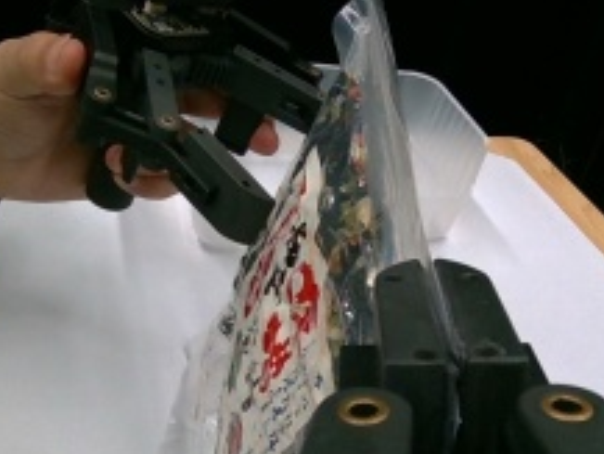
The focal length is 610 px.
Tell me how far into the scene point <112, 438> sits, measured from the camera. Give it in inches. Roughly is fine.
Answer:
The depth is 13in.
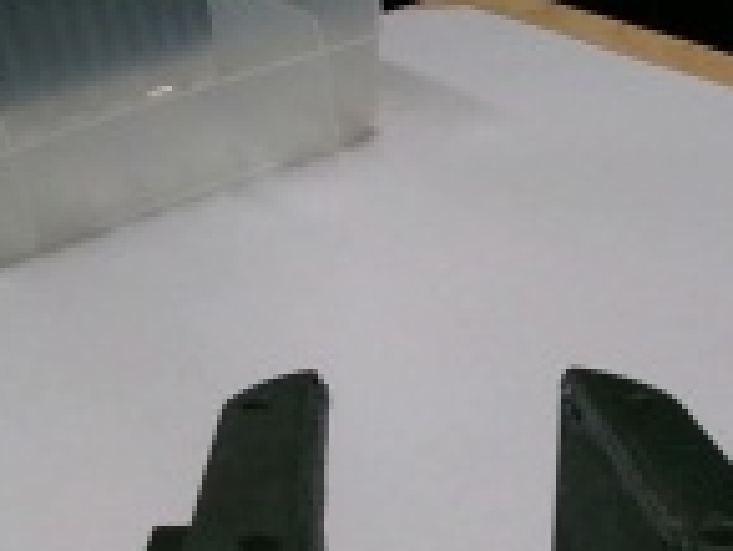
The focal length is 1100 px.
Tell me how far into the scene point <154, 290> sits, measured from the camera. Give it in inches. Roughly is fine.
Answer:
The depth is 17in.
